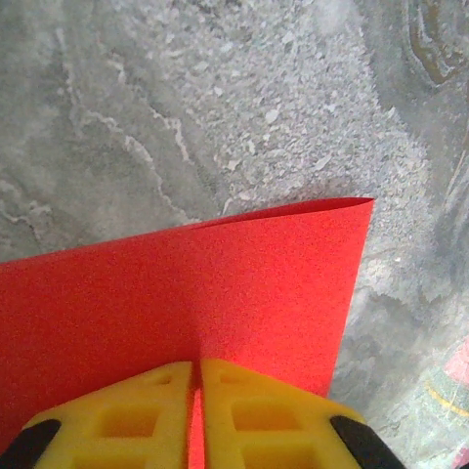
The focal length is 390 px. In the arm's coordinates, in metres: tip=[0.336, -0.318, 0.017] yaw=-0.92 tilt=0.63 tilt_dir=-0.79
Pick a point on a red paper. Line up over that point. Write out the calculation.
Red paper: at (250, 290)
Spot straight below the gripper: (190, 378)
Error right in the picture ≈ 0.015 m
Error up in the picture ≈ 0.020 m
Picture right, in the arm's axes = (cos(yaw), sin(yaw)) = (cos(-0.92), sin(-0.92)) = (0.606, -0.796)
Picture up, in the arm's axes = (-sin(yaw), cos(yaw)) = (0.796, 0.606)
Move = error right · picture right + error up · picture up = 0.015 · (0.606, -0.796) + 0.020 · (0.796, 0.606) = (0.025, 0.000) m
Target = tip + move = (0.336, -0.318) + (0.025, 0.000) = (0.361, -0.318) m
Length of the move = √(0.025² + 0.000²) = 0.025 m
Lined up before moving (within 0.02 m)? 0.025 ≥ 0.02, so no
